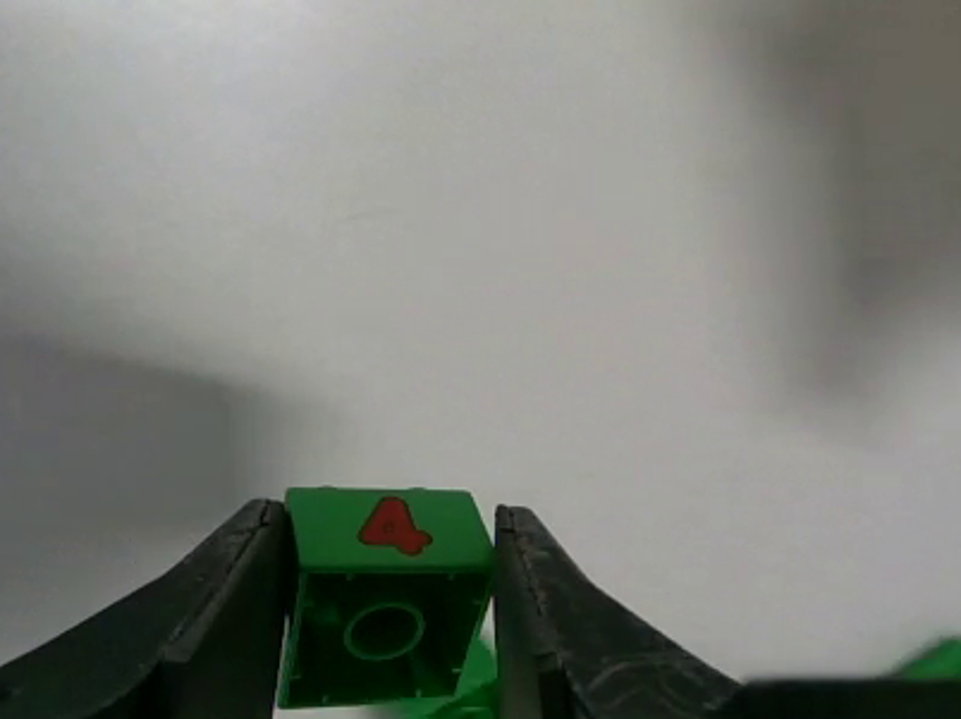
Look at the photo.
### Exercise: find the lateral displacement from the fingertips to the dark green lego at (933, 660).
228 mm to the right

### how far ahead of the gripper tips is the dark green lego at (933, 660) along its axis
97 mm

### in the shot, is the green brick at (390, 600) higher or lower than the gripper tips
lower

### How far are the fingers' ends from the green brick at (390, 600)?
14 mm

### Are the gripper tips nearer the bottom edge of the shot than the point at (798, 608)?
no

